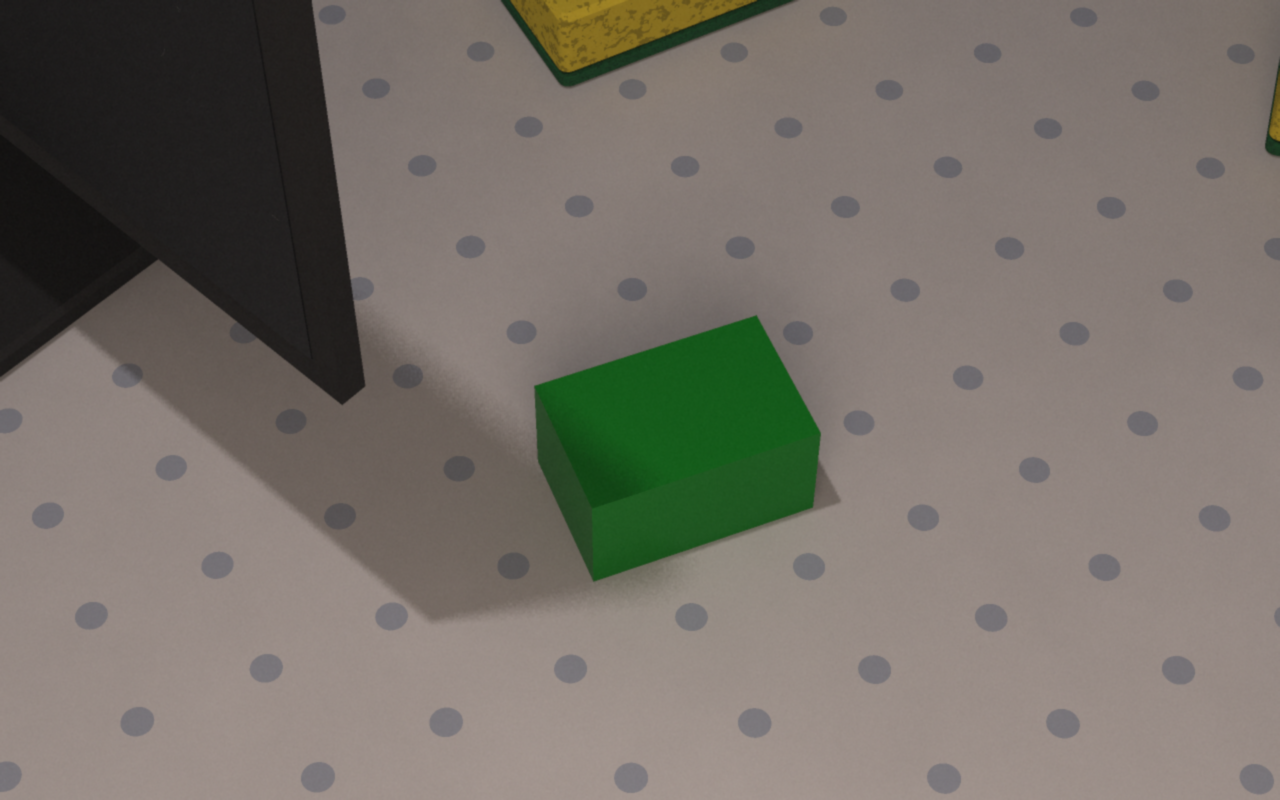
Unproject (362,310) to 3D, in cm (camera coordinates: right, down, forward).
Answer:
(-8.6, -2.8, 78.0)

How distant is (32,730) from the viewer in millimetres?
693

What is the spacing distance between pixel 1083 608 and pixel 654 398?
0.445 feet

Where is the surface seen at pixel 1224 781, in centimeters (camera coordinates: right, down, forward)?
(15.9, 10.3, 68.5)

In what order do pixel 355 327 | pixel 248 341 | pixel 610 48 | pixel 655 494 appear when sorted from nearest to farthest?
pixel 355 327 → pixel 655 494 → pixel 248 341 → pixel 610 48

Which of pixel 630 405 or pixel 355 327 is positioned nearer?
pixel 355 327

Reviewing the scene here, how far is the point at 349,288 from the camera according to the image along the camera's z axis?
597 mm

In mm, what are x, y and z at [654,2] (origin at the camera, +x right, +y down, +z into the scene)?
(5, -130, 824)

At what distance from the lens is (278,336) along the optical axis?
0.627 metres

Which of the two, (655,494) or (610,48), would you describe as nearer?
(655,494)

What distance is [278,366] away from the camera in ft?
2.517

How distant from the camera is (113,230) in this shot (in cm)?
78.6

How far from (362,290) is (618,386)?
110 millimetres

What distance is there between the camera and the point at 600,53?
83.0cm

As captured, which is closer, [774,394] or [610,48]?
[774,394]

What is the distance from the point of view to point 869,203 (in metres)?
0.807

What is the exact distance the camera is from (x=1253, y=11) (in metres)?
0.858

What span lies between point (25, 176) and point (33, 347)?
65 millimetres

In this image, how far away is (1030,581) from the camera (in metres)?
0.723

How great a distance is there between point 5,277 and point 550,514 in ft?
0.613

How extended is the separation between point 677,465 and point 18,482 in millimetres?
197

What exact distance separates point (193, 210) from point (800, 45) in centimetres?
29.4

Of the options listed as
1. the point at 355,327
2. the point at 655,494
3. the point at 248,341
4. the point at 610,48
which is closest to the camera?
the point at 355,327
